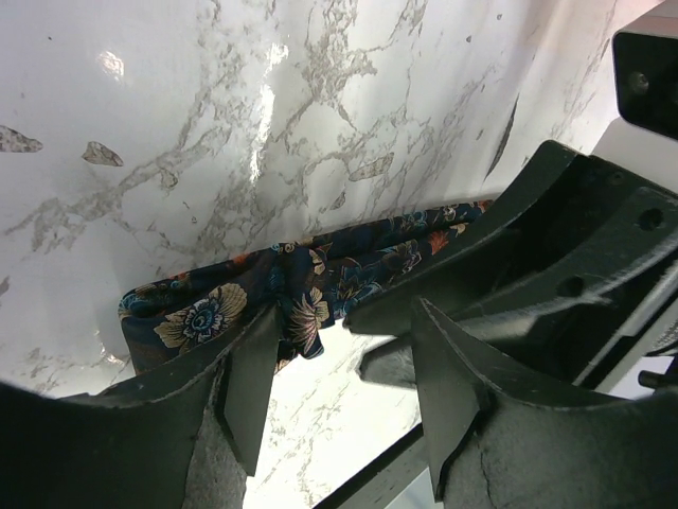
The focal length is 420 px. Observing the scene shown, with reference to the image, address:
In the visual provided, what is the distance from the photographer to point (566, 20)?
236 millimetres

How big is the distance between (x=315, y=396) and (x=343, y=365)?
0.025m

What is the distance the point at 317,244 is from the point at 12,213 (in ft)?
0.339

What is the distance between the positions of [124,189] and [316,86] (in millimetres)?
68

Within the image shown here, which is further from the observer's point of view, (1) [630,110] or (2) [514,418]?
(1) [630,110]

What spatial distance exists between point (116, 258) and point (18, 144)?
0.038 metres

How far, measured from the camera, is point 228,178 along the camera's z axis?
131mm

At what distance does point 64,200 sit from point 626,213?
0.171 meters

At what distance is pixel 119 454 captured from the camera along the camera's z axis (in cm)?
5.2

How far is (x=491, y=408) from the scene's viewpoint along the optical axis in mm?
67

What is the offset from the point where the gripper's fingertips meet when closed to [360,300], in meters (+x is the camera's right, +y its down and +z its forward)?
(0.009, 0.001, 0.035)

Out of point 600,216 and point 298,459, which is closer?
point 600,216

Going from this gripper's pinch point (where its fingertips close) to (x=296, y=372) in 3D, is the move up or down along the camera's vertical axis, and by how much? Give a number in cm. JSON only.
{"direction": "down", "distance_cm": 4.3}

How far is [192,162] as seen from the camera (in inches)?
4.70

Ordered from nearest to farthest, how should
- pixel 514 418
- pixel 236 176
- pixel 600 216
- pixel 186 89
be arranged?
pixel 514 418 → pixel 186 89 → pixel 236 176 → pixel 600 216

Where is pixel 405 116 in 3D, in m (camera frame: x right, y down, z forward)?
(0.026, -0.060, 0.177)

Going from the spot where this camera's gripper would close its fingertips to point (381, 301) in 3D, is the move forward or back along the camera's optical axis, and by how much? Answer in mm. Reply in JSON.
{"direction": "forward", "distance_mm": 28}

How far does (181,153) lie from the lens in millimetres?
116

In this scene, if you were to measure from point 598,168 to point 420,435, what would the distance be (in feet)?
1.251

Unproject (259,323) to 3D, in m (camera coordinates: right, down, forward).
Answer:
(-0.025, 0.020, 0.122)

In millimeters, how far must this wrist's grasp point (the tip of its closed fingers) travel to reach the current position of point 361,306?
30

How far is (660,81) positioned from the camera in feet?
0.491

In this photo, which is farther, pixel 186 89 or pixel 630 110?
pixel 630 110

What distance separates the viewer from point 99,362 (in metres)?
0.130

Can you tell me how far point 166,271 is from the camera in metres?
0.132

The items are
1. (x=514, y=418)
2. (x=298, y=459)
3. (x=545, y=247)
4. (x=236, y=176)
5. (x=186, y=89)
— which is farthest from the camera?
(x=298, y=459)

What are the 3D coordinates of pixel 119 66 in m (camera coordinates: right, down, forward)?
(-0.052, -0.044, 0.095)
